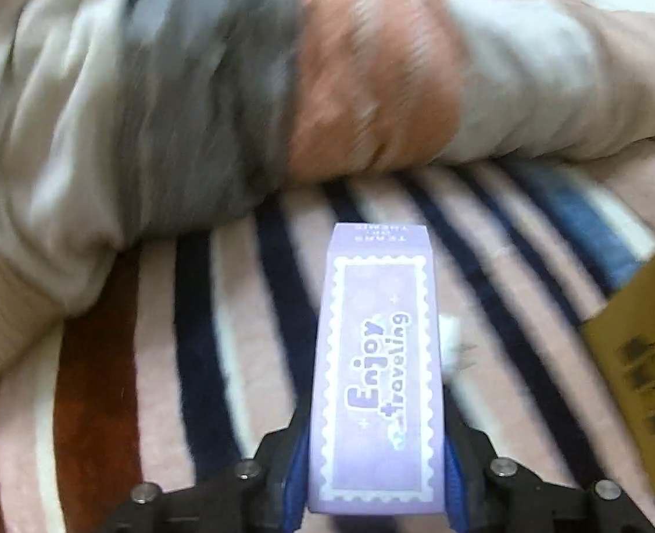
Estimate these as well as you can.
Comparing point x=428, y=337 with point x=178, y=372, the nearer to the camera is point x=428, y=337.
The camera sees point x=576, y=461 at a depth of 16.3 centimeters.
The range from the camera to point x=622, y=472 is 15.1 centimeters.
The depth of point x=502, y=221 is 31.9 centimeters.
Point x=441, y=252 appears at a camera distance of 28.8 centimeters.
The distance separating point x=178, y=372 and point x=441, y=252 is roughly 22.3 centimeters.
Point x=122, y=517 has a depth from the camera of 5.4 centimeters.
The direct distance between point x=622, y=472 and point x=428, y=337 works out to 21.1 centimeters.
